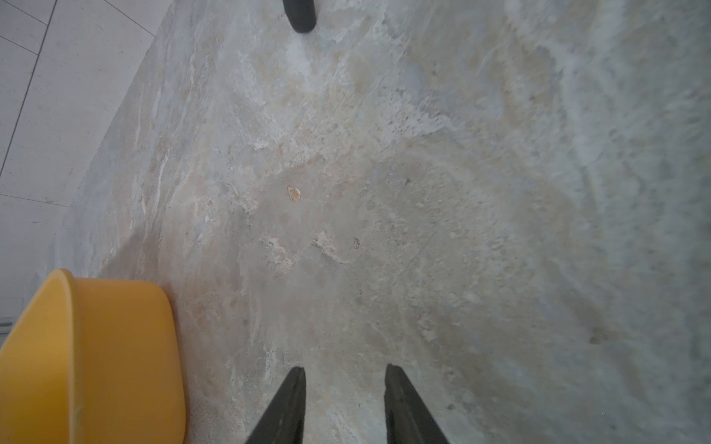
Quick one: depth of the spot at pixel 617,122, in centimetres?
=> The depth is 8.5 centimetres.
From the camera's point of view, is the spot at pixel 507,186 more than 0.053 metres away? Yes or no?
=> Yes.
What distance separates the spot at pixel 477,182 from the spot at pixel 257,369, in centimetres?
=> Approximately 16.0 centimetres.
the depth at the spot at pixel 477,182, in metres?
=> It's roughly 0.105 metres from the lens.
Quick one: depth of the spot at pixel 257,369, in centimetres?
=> Its depth is about 16.0 centimetres.
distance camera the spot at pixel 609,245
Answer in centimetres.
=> I'd say 8.3 centimetres.
